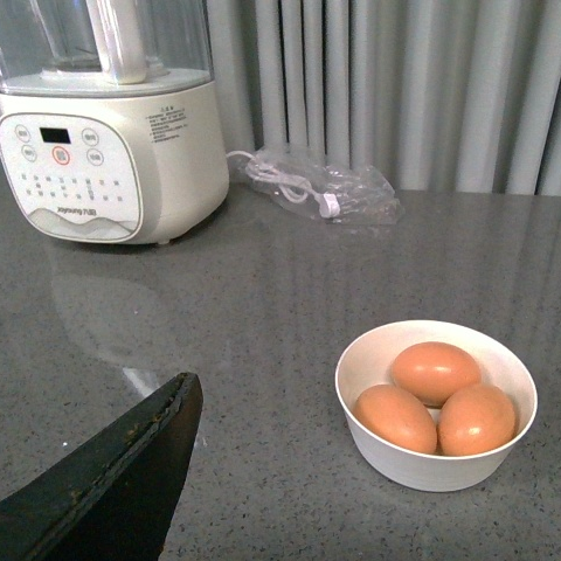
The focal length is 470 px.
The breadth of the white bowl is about 115 millimeters.
